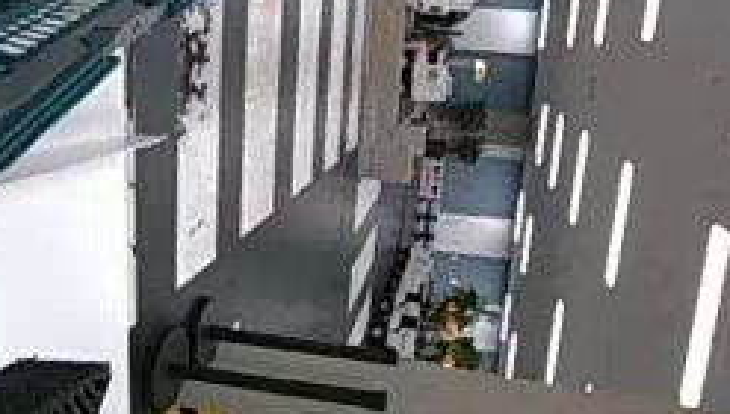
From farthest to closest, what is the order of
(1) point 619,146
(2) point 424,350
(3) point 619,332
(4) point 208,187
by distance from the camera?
1. (2) point 424,350
2. (1) point 619,146
3. (3) point 619,332
4. (4) point 208,187

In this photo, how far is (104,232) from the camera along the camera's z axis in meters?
0.590

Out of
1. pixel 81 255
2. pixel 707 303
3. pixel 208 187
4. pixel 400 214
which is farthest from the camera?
pixel 400 214

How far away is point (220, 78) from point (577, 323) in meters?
6.211

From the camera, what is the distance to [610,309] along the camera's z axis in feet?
20.856

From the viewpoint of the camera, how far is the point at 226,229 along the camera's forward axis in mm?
3073

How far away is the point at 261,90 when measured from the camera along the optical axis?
334.5 cm

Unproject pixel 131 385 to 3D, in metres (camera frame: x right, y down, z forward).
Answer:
(-0.840, 0.643, 2.307)

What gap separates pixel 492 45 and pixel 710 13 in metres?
8.818

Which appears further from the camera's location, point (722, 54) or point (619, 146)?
point (619, 146)

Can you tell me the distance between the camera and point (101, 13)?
1.098ft

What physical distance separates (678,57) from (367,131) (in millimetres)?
3049

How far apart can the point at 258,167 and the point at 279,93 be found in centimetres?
50.9

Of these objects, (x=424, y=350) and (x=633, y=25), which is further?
(x=424, y=350)

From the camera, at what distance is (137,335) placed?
2298 mm

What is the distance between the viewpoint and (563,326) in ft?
27.833

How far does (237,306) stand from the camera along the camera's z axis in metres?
3.391

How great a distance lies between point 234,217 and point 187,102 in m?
0.844

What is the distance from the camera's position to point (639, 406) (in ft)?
9.655

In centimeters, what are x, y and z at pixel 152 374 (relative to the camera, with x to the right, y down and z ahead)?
(-80.4, 63.0, 242.3)

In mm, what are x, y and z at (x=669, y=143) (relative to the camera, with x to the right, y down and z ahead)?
(2419, -509, 5127)

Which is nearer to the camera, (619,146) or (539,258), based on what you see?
(619,146)

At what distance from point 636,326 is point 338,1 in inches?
143.24
